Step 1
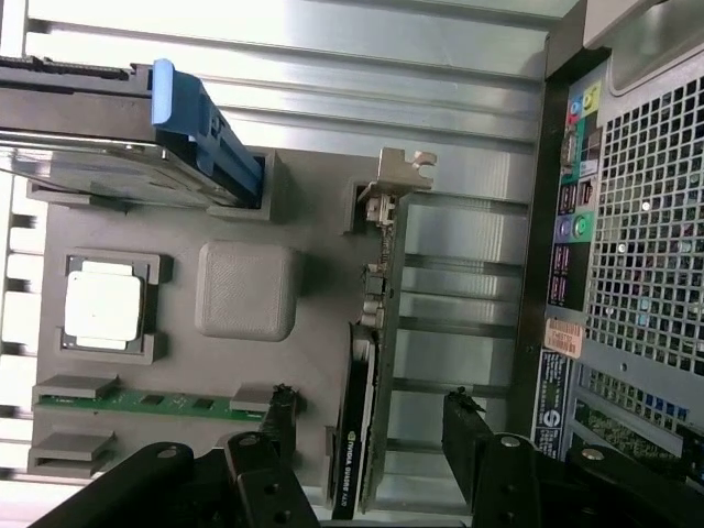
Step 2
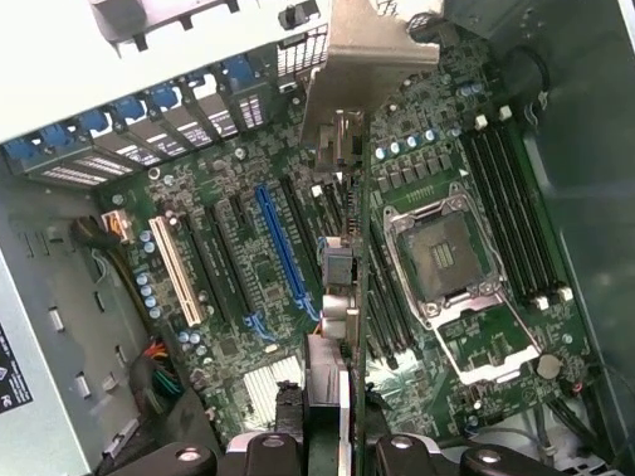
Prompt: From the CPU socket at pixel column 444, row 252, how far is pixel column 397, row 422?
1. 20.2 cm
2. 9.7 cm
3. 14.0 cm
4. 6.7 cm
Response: 3

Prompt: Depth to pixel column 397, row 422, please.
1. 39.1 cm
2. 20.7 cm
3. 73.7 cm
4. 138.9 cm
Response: 1

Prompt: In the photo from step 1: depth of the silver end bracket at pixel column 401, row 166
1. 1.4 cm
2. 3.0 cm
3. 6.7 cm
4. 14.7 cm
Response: 4

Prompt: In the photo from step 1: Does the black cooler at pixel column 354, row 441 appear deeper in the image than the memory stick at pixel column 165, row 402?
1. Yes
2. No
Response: 2

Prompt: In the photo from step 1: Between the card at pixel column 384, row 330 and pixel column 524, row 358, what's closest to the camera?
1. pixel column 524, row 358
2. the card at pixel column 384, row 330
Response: 2

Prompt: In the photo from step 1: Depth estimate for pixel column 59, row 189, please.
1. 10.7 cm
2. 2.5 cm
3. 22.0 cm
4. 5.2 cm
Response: 3

